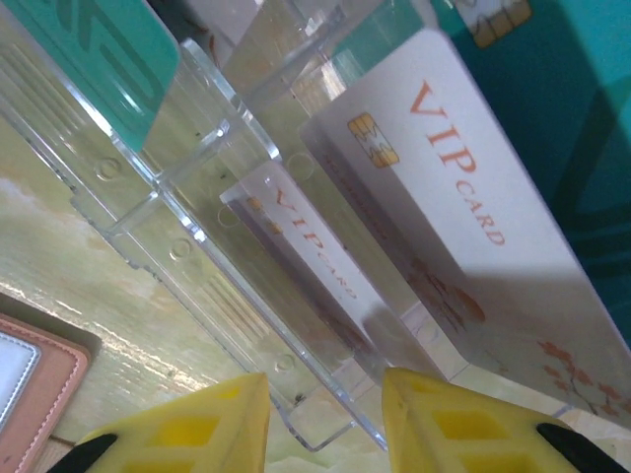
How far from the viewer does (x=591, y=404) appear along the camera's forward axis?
0.080 m

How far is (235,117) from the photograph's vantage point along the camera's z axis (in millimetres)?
136

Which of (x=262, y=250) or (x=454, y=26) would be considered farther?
(x=262, y=250)

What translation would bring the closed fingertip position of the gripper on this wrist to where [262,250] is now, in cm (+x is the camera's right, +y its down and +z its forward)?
(-2.3, -3.1, 5.3)

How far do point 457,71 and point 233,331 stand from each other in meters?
0.128

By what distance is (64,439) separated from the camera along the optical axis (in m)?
0.147

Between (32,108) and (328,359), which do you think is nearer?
(32,108)

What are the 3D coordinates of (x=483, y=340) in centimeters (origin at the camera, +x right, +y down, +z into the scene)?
(4.3, 2.7, 9.9)

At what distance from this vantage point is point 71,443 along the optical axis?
148 mm

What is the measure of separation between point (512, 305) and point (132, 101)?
0.094 metres

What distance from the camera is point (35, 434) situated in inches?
5.69

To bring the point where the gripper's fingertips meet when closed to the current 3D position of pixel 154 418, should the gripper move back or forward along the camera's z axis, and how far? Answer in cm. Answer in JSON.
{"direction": "back", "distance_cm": 2.4}

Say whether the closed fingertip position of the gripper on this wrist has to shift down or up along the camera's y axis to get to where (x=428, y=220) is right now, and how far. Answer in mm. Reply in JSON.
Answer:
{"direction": "up", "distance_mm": 40}

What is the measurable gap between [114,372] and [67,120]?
93mm

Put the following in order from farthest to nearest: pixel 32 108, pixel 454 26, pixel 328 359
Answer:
pixel 328 359, pixel 32 108, pixel 454 26

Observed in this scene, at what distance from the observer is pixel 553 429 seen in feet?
0.201

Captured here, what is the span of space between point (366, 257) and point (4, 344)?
135mm

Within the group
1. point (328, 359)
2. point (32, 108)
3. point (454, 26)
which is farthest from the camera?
point (328, 359)

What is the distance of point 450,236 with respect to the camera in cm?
7.8

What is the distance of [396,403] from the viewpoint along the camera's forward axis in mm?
78

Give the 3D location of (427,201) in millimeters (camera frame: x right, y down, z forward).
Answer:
(21, -7, 75)

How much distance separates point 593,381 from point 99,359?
0.507 feet

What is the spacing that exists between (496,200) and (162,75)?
0.215 ft

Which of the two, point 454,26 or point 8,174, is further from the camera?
point 8,174

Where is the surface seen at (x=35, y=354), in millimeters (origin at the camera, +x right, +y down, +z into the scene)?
(-102, 42, 137)

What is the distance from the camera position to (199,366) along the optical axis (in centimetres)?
15.1

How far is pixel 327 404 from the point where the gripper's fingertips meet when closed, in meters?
0.080
